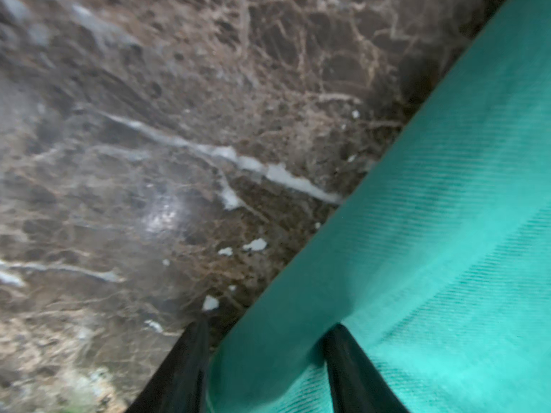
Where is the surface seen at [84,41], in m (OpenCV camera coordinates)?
(-0.059, -0.048, 0.071)

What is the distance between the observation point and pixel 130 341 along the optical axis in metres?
0.103

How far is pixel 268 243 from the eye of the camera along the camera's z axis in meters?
0.094

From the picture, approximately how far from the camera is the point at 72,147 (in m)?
0.080

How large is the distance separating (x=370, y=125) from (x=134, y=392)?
146 mm

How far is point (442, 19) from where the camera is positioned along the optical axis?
0.249 ft

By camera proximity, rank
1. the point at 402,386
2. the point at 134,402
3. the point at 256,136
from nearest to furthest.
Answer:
the point at 134,402, the point at 256,136, the point at 402,386

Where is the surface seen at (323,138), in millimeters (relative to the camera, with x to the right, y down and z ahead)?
(17, -23, 84)

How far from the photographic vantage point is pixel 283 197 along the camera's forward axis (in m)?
0.089

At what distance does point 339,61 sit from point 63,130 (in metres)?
0.094

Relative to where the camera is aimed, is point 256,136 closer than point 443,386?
Yes

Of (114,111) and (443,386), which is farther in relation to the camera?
(443,386)

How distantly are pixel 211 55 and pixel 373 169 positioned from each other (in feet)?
0.214

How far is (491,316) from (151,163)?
0.475ft

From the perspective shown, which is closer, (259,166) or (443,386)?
(259,166)

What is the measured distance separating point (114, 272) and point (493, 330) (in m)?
0.156

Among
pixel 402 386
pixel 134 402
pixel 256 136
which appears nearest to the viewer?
pixel 134 402

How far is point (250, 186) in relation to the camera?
0.087 m

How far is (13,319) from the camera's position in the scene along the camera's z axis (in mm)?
97

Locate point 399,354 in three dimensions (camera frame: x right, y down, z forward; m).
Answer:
(0.053, 0.059, 0.105)

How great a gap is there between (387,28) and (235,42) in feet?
0.160

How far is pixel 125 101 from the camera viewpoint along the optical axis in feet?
0.252

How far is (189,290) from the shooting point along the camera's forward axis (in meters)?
0.098
